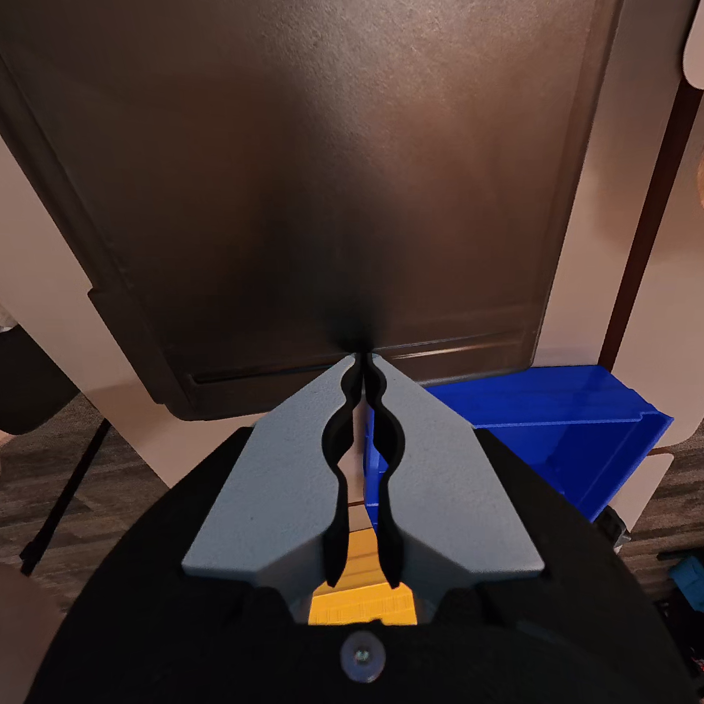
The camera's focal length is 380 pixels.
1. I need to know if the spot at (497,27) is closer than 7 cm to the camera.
no
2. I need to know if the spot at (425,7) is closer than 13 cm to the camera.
yes
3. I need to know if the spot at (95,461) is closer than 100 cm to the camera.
no
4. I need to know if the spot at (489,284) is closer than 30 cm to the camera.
yes
